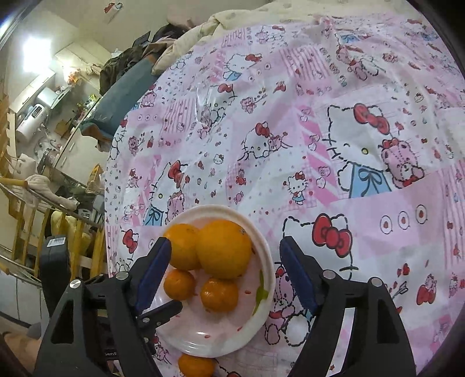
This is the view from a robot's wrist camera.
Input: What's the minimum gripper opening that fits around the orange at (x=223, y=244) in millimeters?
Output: That'd be about 57 mm.
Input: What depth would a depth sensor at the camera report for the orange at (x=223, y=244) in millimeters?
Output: The camera is 165 mm from the orange at (x=223, y=244).
